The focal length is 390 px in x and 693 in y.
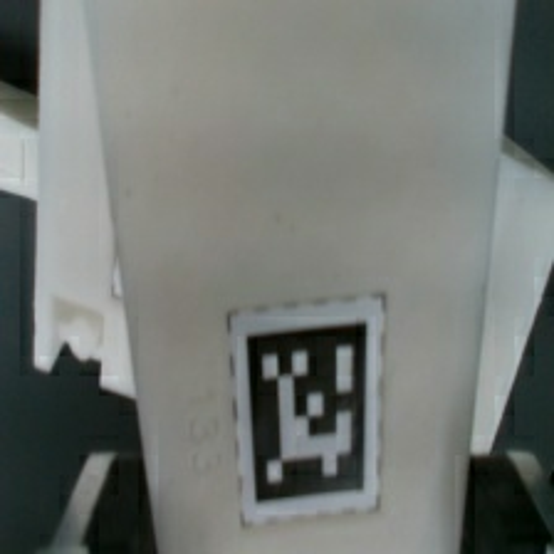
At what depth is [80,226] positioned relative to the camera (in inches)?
3.55

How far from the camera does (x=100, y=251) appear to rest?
92 millimetres

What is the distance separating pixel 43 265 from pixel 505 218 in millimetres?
107

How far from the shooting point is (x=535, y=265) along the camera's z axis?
0.306 feet

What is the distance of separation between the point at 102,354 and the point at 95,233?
18mm

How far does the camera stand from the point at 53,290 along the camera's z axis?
0.299ft

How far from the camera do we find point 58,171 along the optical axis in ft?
0.289

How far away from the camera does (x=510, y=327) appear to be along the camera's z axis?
9.7cm

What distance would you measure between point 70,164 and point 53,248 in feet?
0.038

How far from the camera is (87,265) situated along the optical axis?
9.2 cm

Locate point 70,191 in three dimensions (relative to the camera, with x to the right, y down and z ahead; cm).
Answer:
(-4.8, -1.0, 8.9)

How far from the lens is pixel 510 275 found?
94 millimetres

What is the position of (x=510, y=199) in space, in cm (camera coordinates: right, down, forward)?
(5.2, -0.9, 8.9)

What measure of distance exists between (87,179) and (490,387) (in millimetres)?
102
